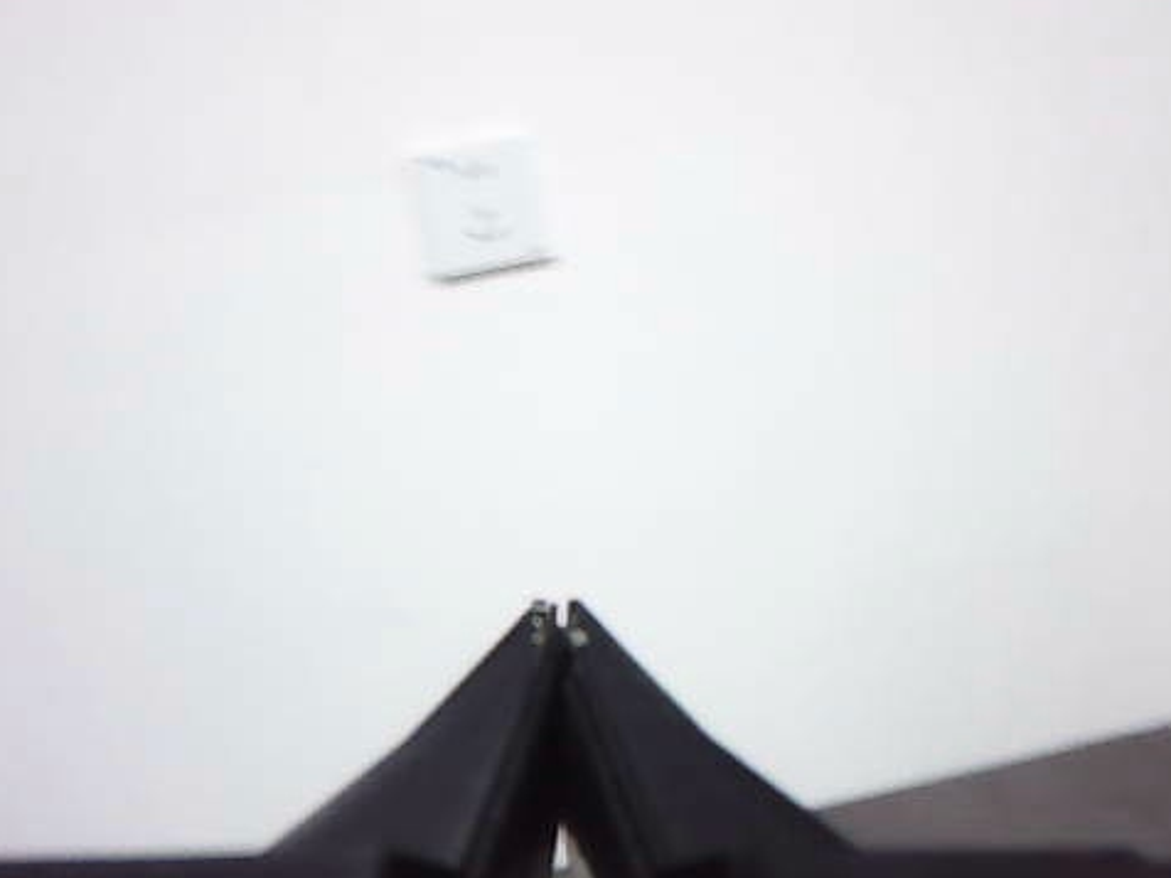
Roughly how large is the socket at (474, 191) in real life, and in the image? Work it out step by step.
True span ≈ 9.9 cm
Edge pixels: (465, 140), (491, 275)
Apparent span = √((491 − 465)² + (275 − 140)²) = 137 px
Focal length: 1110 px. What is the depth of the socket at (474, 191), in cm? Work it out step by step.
Distance = focal length × true span / apparent span = 1110 × 9.9 / 137 = 80.2 cm
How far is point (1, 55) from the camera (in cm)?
76.7
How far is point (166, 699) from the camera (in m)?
0.83
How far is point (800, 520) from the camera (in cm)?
87.1
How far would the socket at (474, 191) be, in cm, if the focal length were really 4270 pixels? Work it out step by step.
Distance = focal length × true span / apparent span = 4270 × 9.9 / 137 = 308.6 cm
